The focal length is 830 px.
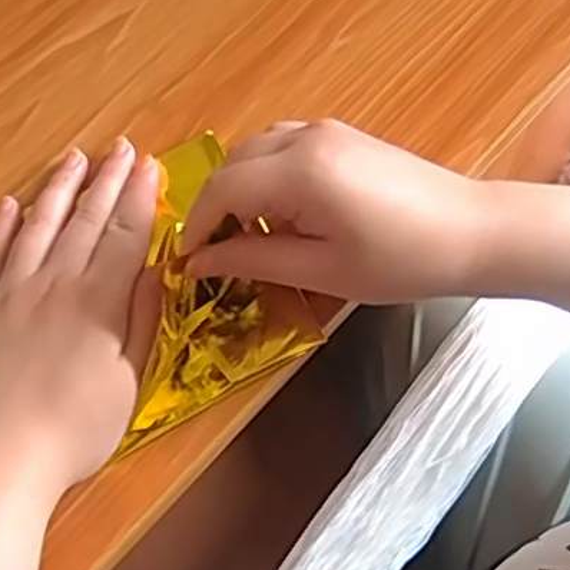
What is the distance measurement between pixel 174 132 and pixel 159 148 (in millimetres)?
11

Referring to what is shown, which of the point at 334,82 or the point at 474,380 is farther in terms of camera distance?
the point at 474,380

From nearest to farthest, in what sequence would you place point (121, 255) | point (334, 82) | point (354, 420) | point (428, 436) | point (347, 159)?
point (347, 159), point (121, 255), point (334, 82), point (428, 436), point (354, 420)

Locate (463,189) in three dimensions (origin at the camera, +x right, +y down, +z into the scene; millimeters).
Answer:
(76, -41, 351)

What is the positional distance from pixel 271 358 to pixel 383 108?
14.1cm

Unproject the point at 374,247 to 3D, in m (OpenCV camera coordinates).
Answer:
(0.036, -0.015, 0.330)

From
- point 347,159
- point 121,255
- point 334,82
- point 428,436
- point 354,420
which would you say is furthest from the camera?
point 354,420

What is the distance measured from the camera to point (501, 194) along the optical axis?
0.356 m

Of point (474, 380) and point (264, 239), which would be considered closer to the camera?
point (264, 239)

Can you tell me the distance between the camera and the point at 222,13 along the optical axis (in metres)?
0.443

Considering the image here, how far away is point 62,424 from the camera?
33.4 cm

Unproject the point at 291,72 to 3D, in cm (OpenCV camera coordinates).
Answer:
(0.3, -11.2, 43.1)

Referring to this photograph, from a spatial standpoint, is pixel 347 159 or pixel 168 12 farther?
pixel 168 12

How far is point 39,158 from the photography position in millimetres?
423

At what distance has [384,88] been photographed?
42.5 cm

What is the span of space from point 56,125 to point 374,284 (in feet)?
0.643

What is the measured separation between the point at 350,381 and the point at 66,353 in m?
0.327

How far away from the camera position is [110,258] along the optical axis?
1.240ft

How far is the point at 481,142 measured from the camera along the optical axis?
1.342 ft

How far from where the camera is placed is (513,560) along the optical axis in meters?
0.474

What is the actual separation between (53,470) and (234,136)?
0.182 metres

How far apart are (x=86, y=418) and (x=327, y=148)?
144mm

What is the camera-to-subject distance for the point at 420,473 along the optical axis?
546 mm
